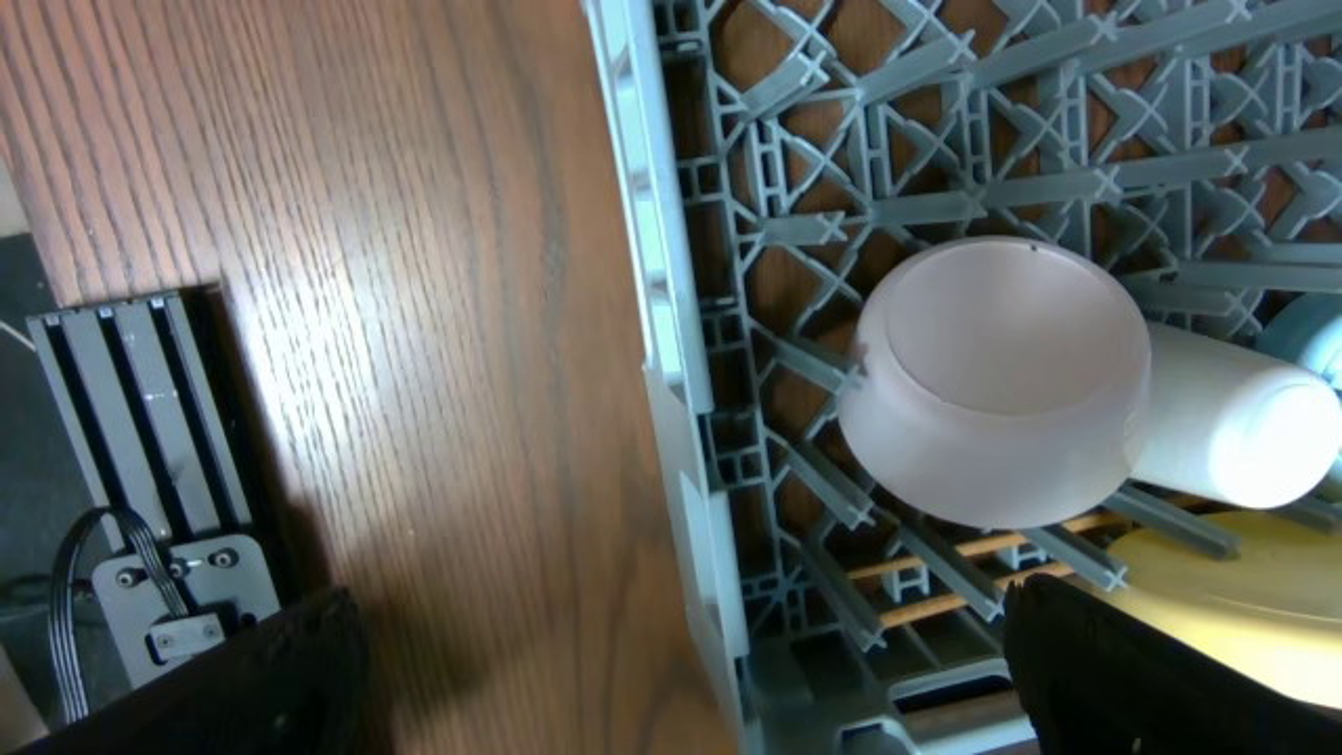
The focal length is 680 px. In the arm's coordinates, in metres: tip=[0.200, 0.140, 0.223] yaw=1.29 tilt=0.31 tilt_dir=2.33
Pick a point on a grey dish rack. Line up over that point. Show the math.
Grey dish rack: pixel (1116, 133)
Where the gripper would land: (595, 360)
Error right in the image ≈ 0.247 m
Error up in the image ≈ 0.109 m
Image right, in the arm's axes = (cos(yaw), sin(yaw)) = (cos(1.29), sin(1.29)) = (0.277, 0.961)
Image up, in the arm's axes = (-sin(yaw), cos(yaw)) = (-0.961, 0.277)
Move = error right × image right + error up × image up = 0.247 × (0.277, 0.961) + 0.109 × (-0.961, 0.277) = (-0.036, 0.268) m
Goal = tip + move = (0.200, 0.140) + (-0.036, 0.268) = (0.164, 0.408) m
Distance to move = √((-0.036)² + 0.268²) = 0.270 m
Lined up before the move (within 0.02 m)? 0.270 ≥ 0.02, so no
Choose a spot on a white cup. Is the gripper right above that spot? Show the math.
White cup: pixel (994, 412)
Where the gripper would land: (595, 360)
Error right in the image ≈ 0.127 m
Error up in the image ≈ -0.001 m
Image right, in the arm's axes = (cos(yaw), sin(yaw)) = (cos(1.29), sin(1.29)) = (0.277, 0.961)
Image up, in the arm's axes = (-sin(yaw), cos(yaw)) = (-0.961, 0.277)
Move = error right × image right + error up × image up = 0.127 × (0.277, 0.961) + (-0.001) × (-0.961, 0.277) = (0.036, 0.122) m
Goal = tip + move = (0.200, 0.140) + (0.036, 0.122) = (0.236, 0.262) m
Distance to move = √(0.036² + 0.122²) = 0.127 m
Lined up (within 0.02 m)? 0.127 ≥ 0.02, so no
